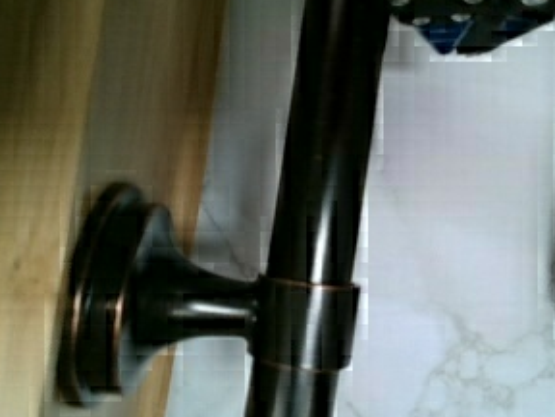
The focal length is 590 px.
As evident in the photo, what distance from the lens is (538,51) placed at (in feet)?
0.752

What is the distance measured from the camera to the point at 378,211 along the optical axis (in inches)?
9.09

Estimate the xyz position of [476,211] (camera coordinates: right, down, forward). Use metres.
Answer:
(0.079, 0.001, 0.229)

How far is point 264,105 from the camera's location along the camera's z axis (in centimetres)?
22.8

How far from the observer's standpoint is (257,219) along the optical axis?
0.747 ft

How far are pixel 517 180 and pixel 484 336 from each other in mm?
63

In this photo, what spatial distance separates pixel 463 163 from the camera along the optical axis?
0.230 metres

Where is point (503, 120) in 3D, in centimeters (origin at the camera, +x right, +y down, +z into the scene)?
(9.0, -3.5, 22.9)

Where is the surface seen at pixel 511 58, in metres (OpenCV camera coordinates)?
(0.094, -0.060, 0.230)

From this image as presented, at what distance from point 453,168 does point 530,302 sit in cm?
6.1

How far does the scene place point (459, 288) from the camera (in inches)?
9.00

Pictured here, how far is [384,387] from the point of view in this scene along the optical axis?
22.9cm

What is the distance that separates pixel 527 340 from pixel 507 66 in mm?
109

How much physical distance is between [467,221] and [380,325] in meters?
0.053

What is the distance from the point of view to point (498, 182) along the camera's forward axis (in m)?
0.229

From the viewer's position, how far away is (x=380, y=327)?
0.755ft

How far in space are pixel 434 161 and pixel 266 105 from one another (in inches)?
2.73

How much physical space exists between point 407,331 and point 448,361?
0.020 metres
